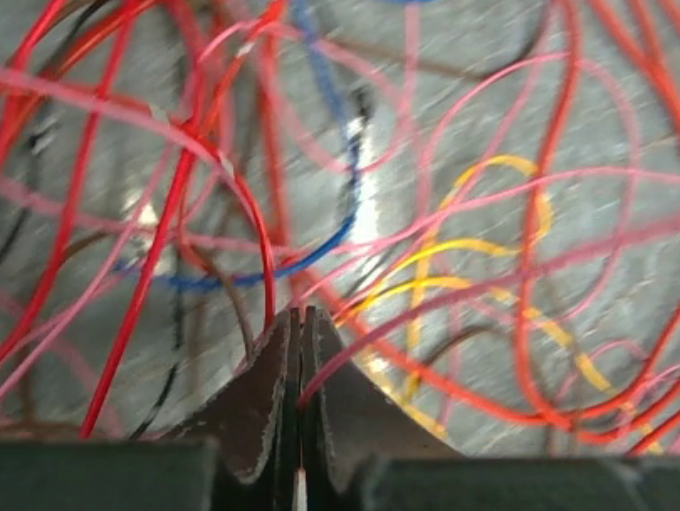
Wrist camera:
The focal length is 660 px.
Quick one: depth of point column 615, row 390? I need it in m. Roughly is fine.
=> 0.24m
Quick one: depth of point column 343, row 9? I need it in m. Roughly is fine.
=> 0.17m
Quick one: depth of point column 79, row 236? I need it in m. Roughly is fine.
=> 0.14m
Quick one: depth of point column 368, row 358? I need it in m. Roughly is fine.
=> 0.18m
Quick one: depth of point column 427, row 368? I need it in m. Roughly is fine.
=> 0.19m
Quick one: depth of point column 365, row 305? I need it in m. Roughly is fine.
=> 0.18m
